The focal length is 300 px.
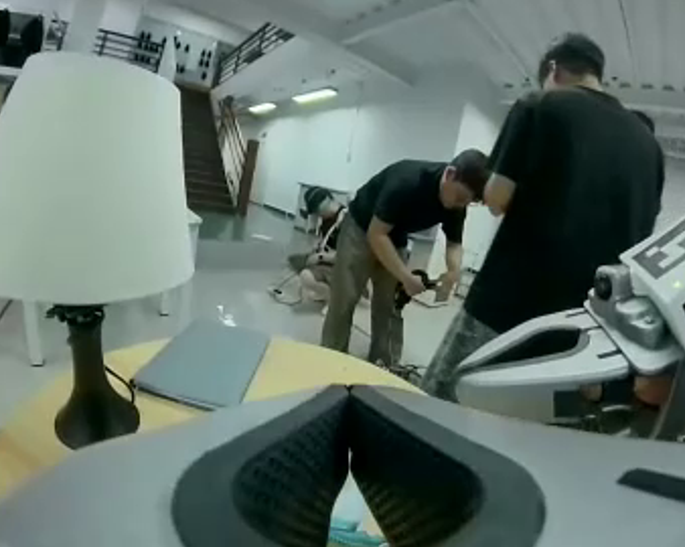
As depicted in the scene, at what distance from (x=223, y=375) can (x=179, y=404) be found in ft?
0.262

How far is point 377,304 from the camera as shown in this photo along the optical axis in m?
1.840

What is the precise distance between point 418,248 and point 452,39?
2.378 meters

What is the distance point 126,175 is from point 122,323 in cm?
197.9

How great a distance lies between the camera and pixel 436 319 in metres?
3.099

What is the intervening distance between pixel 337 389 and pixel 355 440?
0.020 meters

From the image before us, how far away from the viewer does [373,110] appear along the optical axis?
12.740 ft

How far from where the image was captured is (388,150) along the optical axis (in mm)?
3806

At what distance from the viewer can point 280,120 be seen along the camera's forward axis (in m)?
5.171

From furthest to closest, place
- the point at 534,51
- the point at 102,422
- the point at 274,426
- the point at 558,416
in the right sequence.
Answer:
the point at 534,51 > the point at 102,422 > the point at 558,416 > the point at 274,426

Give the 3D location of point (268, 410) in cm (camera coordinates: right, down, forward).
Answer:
(-2.3, 4.3, 9.1)

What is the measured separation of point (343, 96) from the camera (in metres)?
4.221

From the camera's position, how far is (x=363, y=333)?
8.047 feet

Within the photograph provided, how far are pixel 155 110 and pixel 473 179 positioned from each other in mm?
1218

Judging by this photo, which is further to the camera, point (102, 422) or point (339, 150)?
point (339, 150)

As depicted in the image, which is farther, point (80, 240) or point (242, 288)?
point (242, 288)

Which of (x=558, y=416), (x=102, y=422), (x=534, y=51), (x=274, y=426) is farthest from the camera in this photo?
(x=534, y=51)

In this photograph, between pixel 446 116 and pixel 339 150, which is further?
pixel 339 150

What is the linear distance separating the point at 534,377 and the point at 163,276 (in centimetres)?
25.9

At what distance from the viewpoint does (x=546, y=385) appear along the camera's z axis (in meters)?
0.147

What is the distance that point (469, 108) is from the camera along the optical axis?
310.3 cm

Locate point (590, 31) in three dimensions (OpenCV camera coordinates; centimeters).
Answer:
(217.9, -203.2, 169.5)

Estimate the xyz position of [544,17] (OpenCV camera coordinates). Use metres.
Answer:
(1.736, -2.131, 1.762)
